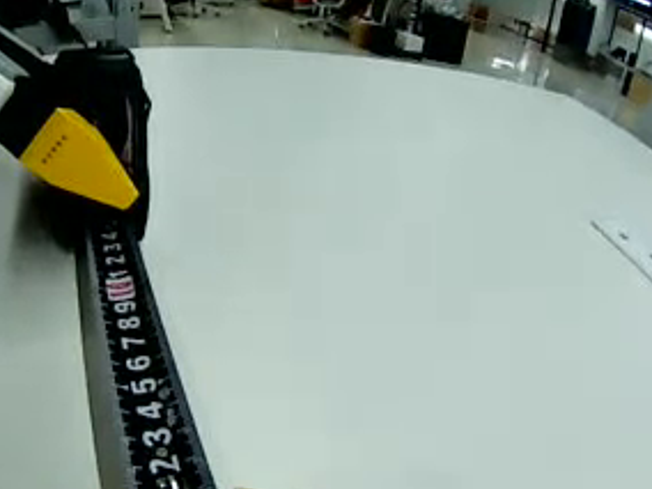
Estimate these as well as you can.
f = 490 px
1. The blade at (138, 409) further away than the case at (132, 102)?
no
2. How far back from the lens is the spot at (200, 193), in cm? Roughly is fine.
27 cm
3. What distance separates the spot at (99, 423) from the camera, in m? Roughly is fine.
0.14 m
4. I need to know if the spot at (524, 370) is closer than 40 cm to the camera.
yes
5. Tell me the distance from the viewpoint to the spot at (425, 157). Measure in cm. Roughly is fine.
40 cm
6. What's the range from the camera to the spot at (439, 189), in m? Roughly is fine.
0.35 m
